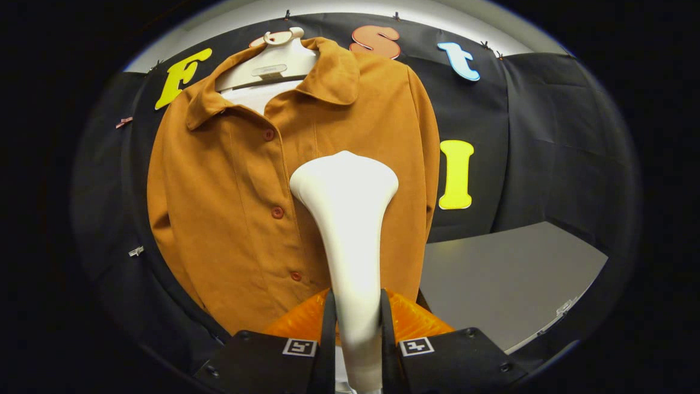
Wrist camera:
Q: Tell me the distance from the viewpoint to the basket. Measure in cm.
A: The camera can't see the basket from here.
Q: Where in the image do you see a brown button-up shirt, and how far from the camera (in cm)?
A: column 228, row 205, 20.9 centimeters
Q: At which pixel can you see a white garment steamer, and how far away, in cm?
A: column 349, row 236, 13.4 centimeters
Q: Which is farther away in this picture, point column 402, row 286 or point column 496, row 262?
A: Looks like point column 496, row 262.
